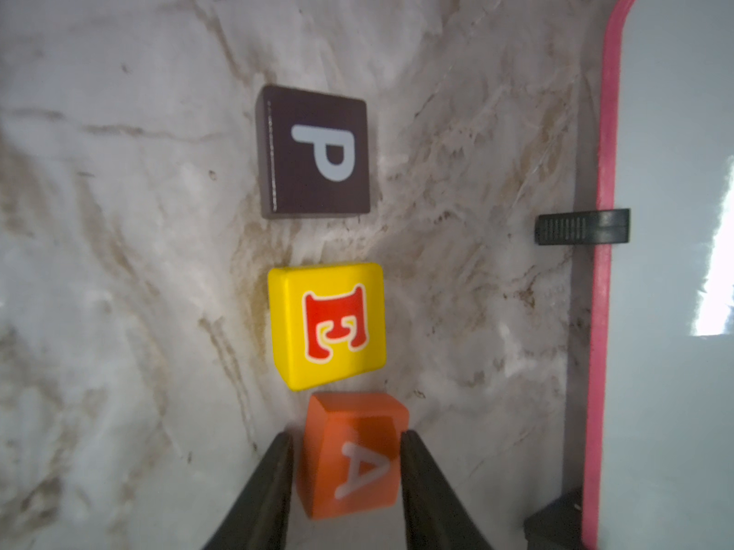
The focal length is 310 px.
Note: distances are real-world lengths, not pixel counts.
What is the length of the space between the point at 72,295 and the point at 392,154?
0.101 meters

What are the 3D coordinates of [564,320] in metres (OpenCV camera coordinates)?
(0.101, 0.022, 0.166)

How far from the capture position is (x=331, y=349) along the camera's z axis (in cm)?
8.3

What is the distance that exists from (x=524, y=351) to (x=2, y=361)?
18.1 centimetres

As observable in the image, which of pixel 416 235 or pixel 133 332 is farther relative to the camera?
pixel 416 235

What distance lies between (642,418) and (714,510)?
35 mm

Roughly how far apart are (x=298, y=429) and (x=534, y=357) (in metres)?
0.118

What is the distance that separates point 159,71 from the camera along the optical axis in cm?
7.7

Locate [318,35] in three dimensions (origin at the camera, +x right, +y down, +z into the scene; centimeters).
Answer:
(-1.6, -7.1, 9.7)

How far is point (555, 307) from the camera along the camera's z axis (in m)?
0.162

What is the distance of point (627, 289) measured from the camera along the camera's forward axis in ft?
0.450

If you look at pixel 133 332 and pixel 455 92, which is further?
pixel 455 92

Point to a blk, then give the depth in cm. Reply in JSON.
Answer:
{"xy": [352, 469], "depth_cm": 9.1}

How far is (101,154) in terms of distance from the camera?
0.236 feet

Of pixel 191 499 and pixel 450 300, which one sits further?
pixel 450 300

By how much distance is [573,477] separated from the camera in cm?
17.7

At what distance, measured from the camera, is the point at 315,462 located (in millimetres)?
89

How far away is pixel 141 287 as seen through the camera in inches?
3.05
